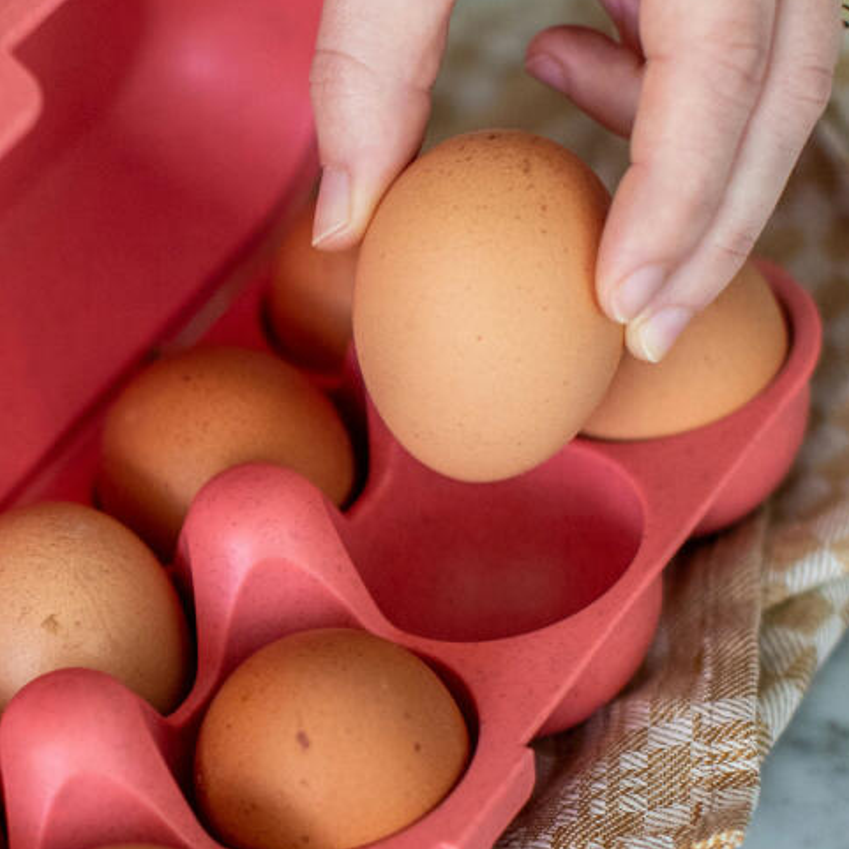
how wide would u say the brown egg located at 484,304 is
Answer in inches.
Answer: 1.7 inches
